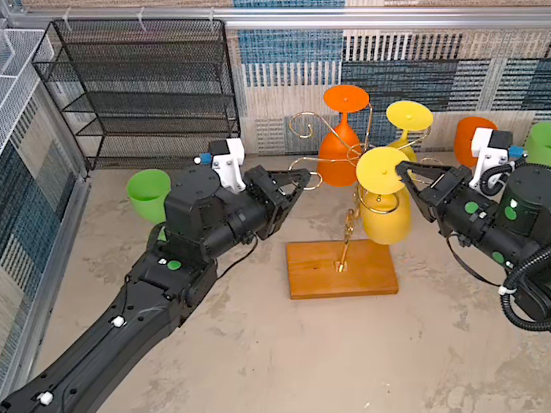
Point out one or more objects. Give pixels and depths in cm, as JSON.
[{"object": "black mesh shelf rack", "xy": [127, 87], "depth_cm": 111.5}]
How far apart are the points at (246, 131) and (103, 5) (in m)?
0.405
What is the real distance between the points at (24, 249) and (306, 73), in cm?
69.0
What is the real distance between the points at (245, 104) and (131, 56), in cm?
26.3
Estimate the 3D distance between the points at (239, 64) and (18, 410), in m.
0.818
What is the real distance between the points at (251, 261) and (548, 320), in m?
0.634
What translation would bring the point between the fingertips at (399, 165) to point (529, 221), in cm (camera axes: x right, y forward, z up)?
10.3, -17.1, -7.2
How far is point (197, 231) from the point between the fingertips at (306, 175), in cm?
21.6
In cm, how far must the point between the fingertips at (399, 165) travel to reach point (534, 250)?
22.6
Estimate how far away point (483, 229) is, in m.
0.600
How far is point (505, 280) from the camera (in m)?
0.540
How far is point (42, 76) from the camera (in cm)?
89.7
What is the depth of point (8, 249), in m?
0.961
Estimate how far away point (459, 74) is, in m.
1.127
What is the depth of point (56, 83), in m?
1.093
